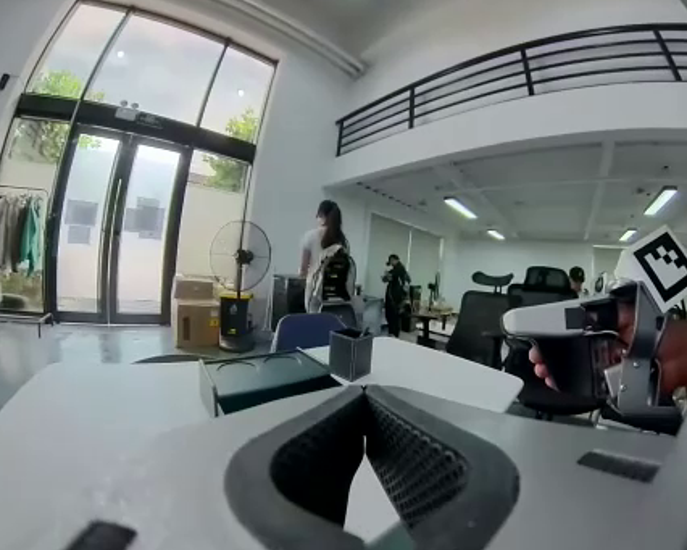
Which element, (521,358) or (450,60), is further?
(450,60)

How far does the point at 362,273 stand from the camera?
501.4 cm

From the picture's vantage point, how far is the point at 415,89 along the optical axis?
9.612 ft

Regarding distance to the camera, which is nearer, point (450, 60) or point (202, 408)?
point (202, 408)

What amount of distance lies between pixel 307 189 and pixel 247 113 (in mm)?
1626

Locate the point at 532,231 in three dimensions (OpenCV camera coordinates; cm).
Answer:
(478.3, -108.8, 508.1)

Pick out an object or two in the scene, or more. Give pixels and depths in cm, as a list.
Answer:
- box (268, 379): 45.1 cm

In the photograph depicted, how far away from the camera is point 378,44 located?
3.47m

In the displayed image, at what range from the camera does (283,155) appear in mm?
3659

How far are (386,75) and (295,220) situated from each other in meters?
3.00

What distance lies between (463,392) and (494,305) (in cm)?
148.2

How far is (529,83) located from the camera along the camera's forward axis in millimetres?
1718

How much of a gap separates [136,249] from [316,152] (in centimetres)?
319.8

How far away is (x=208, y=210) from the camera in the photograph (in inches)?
128.61

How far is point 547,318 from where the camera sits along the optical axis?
0.586ft

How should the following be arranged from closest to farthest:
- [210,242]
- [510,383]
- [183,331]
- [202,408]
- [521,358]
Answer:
[202,408]
[510,383]
[521,358]
[183,331]
[210,242]

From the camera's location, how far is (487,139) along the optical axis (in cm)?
206.1

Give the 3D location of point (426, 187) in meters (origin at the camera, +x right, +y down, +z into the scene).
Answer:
(1.557, -1.650, 4.260)
